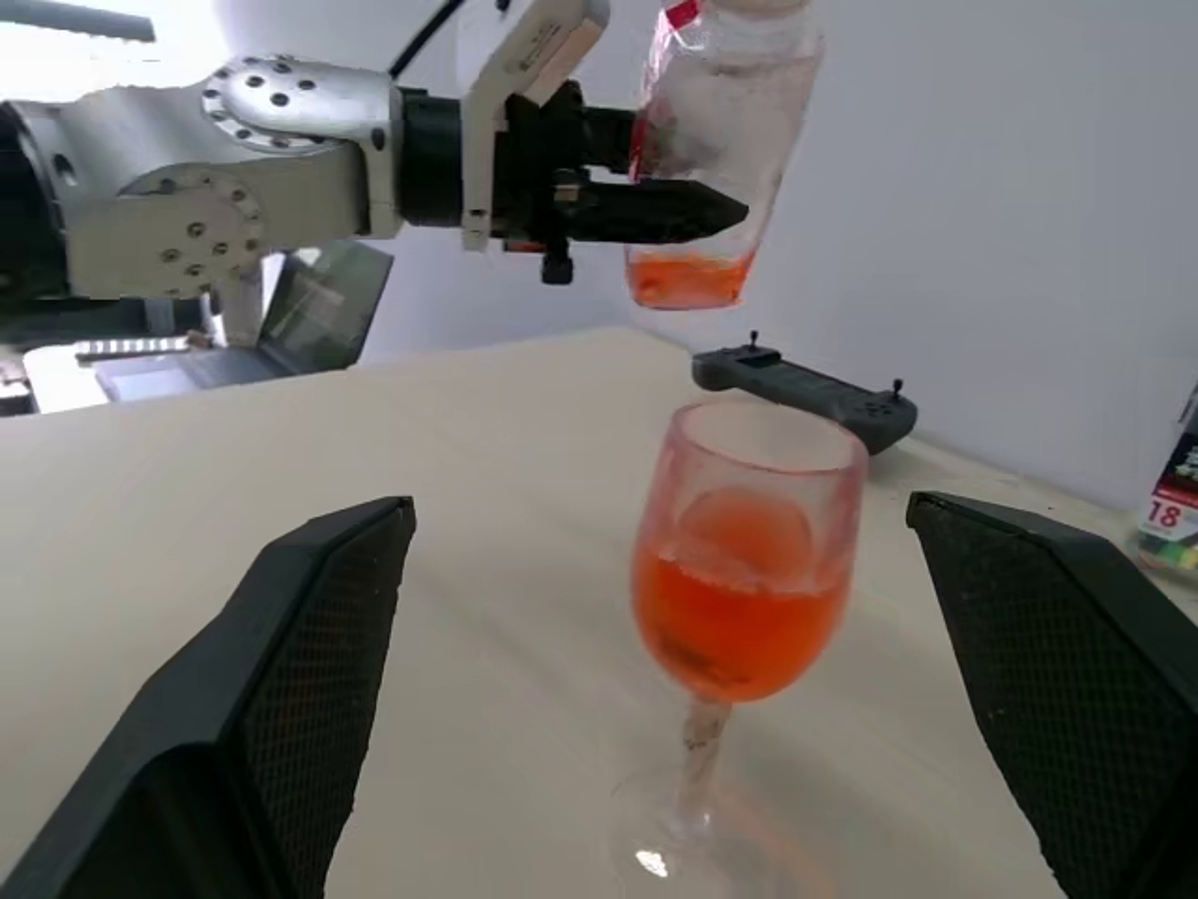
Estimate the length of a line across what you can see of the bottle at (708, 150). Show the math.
True span ≈ 6.2 cm
Opposite edges: (635, 138), (786, 164)
Span in pixels = √((786 - 635)² + (164 - 138)²) = 153 px
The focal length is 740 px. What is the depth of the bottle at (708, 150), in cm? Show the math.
Depth = focal length · true span / span in pixels = 740 · 6.2 / 153 = 30.0 cm
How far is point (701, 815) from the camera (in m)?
0.29
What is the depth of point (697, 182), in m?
0.30
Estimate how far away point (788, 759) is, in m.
0.32
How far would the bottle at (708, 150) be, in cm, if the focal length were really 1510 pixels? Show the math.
Depth = focal length · true span / span in pixels = 1510 · 6.2 / 153 = 61.2 cm
